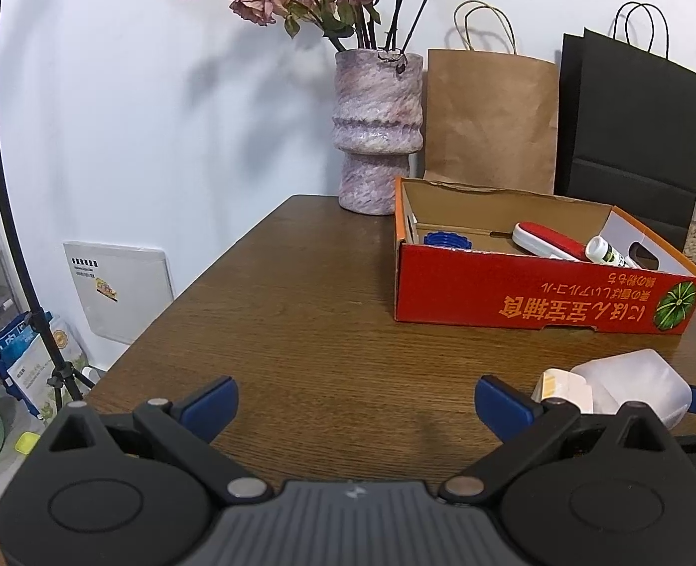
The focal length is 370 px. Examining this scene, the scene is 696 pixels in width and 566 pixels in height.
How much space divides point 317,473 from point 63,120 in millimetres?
1024

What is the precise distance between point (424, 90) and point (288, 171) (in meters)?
0.280

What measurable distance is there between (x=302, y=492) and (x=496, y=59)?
0.573 meters

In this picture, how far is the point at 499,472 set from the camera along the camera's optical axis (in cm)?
6.2

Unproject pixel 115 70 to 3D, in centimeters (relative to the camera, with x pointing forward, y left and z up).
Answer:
(60.4, 51.9, 47.0)

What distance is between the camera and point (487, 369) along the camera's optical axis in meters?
0.251

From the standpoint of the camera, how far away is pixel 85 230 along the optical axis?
0.825 metres

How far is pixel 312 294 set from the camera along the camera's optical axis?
0.341 meters

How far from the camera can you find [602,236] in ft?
1.462

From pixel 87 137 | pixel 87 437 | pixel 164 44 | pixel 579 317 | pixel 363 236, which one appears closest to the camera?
pixel 87 437

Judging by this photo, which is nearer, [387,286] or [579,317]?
[579,317]

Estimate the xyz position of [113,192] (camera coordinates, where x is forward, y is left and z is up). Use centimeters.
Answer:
(75.2, 56.7, 21.9)

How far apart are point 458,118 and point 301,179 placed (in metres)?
0.298

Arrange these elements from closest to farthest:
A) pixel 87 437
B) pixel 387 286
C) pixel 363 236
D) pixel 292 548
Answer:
1. pixel 292 548
2. pixel 87 437
3. pixel 387 286
4. pixel 363 236

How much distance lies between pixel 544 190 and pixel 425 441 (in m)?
0.446

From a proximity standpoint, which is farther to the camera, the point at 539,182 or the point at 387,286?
the point at 539,182

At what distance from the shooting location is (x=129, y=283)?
0.854 meters

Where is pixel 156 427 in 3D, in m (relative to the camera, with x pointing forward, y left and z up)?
(0.077, 0.047, -0.035)

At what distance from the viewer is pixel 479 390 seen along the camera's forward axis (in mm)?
130

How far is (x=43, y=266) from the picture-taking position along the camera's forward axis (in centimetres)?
94.2

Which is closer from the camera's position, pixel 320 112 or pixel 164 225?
pixel 320 112

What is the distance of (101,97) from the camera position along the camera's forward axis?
0.639 metres

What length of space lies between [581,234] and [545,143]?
143mm
